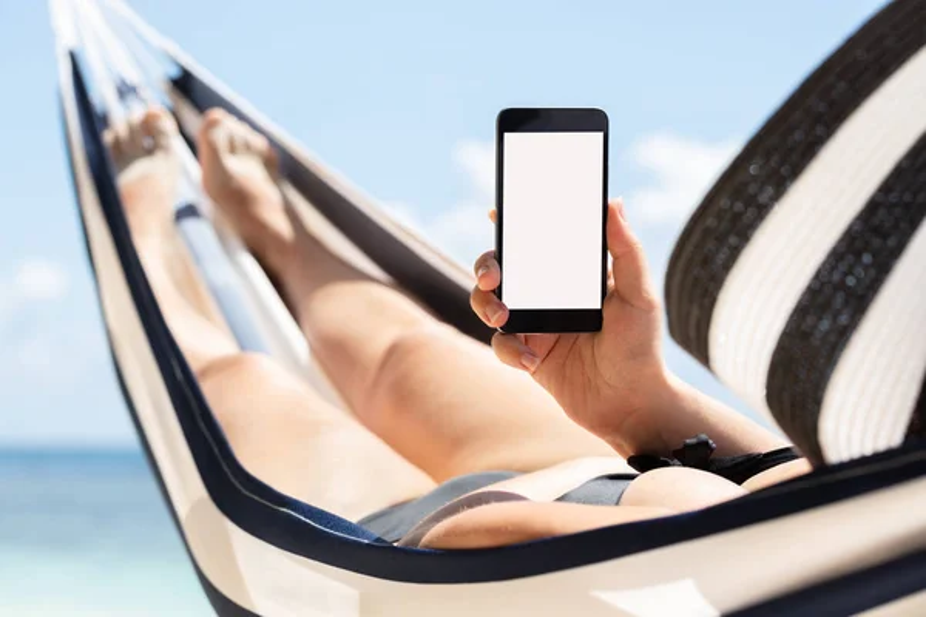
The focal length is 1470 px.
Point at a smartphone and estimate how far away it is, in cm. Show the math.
Position in the image: (551, 218)
Edge pixels: (551, 110), (553, 330)
Size in pixels = √((553 - 551)² + (330 - 110)²) = 220 px
True size ≈ 13.7 cm
Distance from the camera = focal length · true size / size in pixels = 1470 · 13.7 / 220 = 91.5 cm
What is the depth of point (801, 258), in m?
0.640
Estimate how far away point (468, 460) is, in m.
1.176
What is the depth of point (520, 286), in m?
0.923
